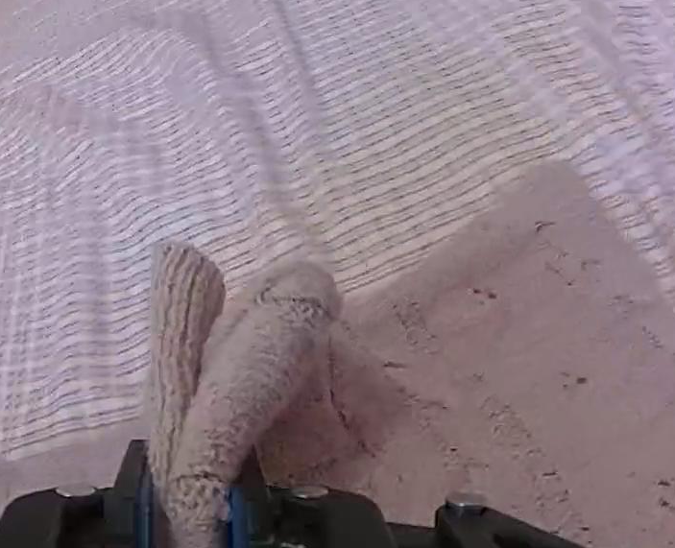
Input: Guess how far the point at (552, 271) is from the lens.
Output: 11.8in
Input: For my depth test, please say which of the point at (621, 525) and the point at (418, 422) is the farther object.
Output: The point at (418, 422)
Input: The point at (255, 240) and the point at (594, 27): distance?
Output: 9.0in
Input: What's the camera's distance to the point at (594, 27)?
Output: 14.8in
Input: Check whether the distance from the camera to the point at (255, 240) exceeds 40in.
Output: No
